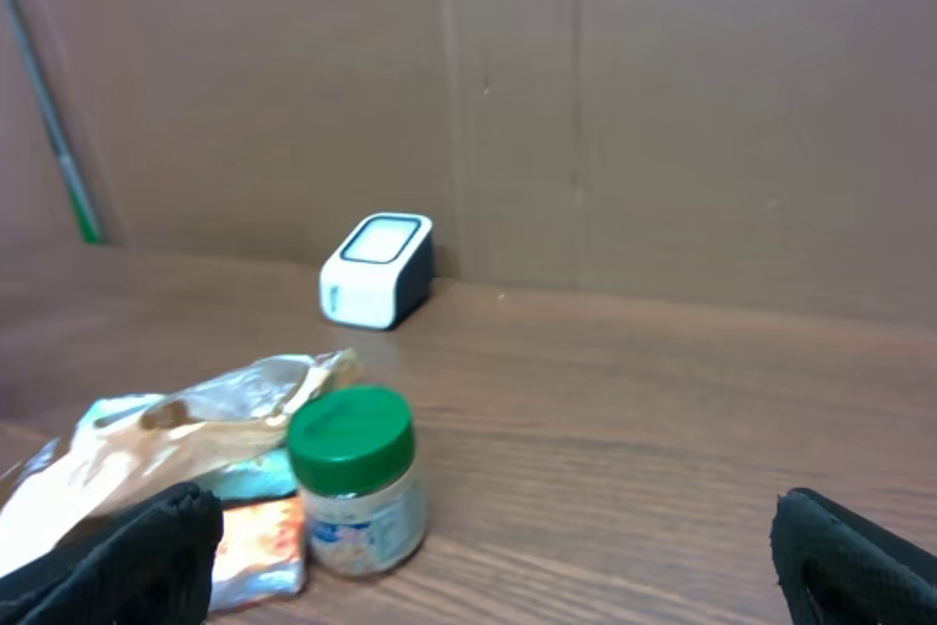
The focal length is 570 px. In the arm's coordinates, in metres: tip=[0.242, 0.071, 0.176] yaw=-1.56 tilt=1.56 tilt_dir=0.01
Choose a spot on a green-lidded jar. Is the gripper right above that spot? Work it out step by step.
Green-lidded jar: pixel (351, 434)
Where the gripper would land: below the image
Offset right in the image: about -0.084 m
Offset up in the image: about 0.161 m
Image right, in the arm's axes = (cos(yaw), sin(yaw)) = (cos(-1.56), sin(-1.56)) = (0.011, -1.000)
Image up, in the arm's axes = (-sin(yaw), cos(yaw)) = (1.000, 0.011)
Move = offset right * image right + offset up * image up = -0.084 * (0.011, -1.000) + 0.161 * (1.000, 0.011) = (0.160, 0.086) m
Goal = tip + move = (0.242, 0.071) + (0.160, 0.086) = (0.402, 0.157) m
Length of the move = sqrt(0.160^2 + 0.086^2) = 0.182 m
Lined up (within 0.02 m)? 0.182 >= 0.02, so no
